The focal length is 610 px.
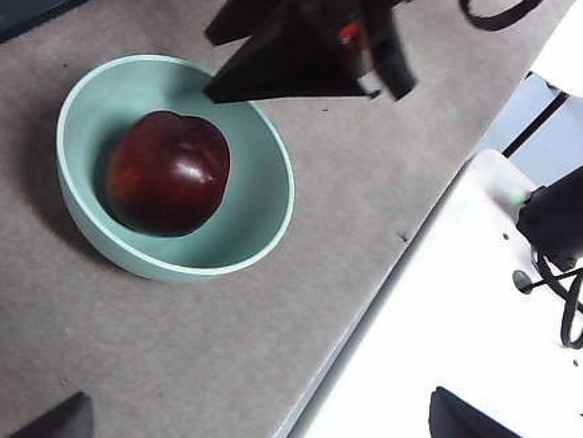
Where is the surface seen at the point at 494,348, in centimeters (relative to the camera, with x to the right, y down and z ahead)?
(14.0, 9.0, 42.3)

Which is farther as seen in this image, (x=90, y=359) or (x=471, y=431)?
(x=90, y=359)

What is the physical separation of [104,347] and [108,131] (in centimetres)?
11.4

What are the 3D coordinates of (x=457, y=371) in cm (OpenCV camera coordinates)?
(10.9, 10.0, 39.7)

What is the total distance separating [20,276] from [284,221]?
13.0 cm

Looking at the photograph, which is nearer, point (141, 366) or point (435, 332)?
point (141, 366)

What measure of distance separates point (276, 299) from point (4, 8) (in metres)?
0.22

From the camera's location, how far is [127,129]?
306mm

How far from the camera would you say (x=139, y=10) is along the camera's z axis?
397mm

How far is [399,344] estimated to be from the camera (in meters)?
0.38

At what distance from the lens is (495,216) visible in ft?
1.59

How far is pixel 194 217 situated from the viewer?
30.6 centimetres

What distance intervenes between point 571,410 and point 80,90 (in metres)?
0.39

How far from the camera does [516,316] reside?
1.470 feet

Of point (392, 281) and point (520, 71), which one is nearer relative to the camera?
point (392, 281)

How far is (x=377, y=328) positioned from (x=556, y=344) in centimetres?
16.3

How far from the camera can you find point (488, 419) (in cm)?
10.5

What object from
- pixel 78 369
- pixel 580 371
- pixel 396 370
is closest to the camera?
pixel 78 369

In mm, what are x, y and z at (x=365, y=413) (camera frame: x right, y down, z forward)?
(43, 113, 348)

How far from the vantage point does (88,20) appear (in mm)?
372

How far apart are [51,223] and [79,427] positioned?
214 mm

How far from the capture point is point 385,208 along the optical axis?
0.43 m

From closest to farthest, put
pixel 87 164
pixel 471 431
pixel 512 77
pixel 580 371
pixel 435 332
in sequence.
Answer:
pixel 471 431
pixel 87 164
pixel 435 332
pixel 580 371
pixel 512 77
